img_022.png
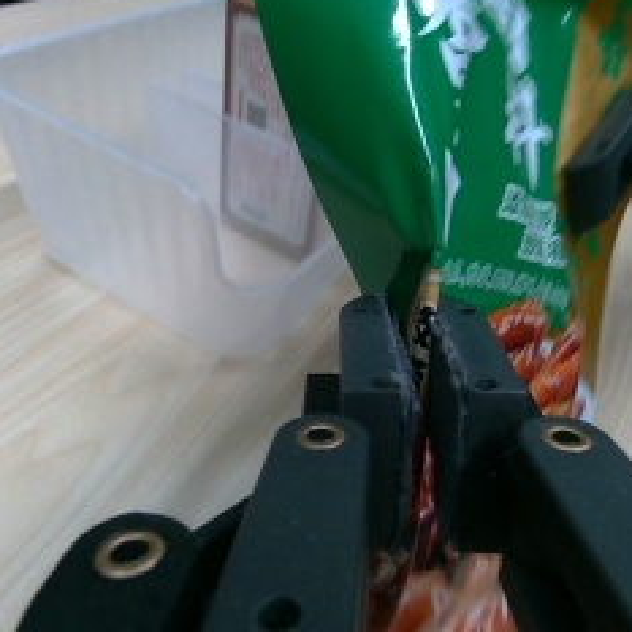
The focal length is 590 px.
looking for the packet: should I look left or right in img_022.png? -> right
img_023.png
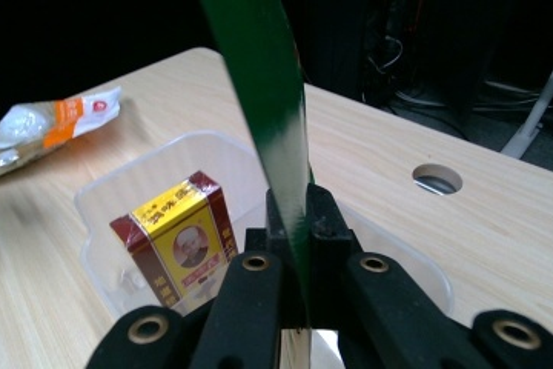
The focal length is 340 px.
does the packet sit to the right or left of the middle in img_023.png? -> left
